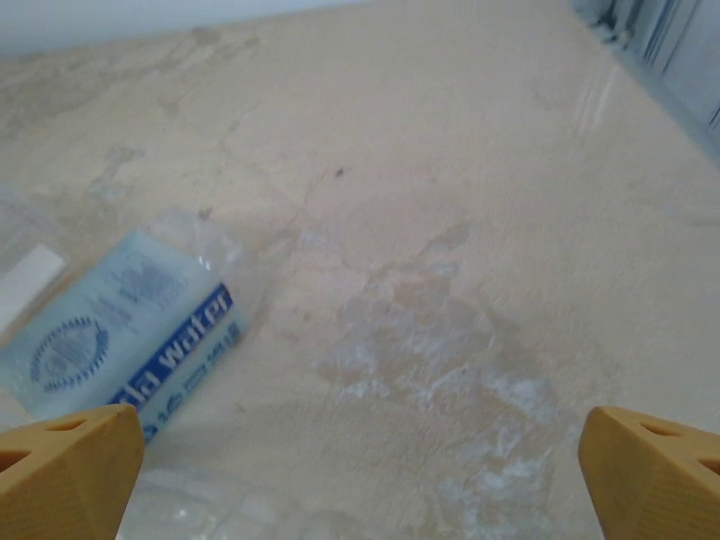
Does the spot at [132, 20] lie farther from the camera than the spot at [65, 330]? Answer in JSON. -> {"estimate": true}
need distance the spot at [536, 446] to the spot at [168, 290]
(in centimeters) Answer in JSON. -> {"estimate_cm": 15.9}
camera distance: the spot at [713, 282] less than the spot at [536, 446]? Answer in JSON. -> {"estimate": false}
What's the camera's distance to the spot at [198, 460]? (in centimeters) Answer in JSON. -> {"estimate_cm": 18.6}
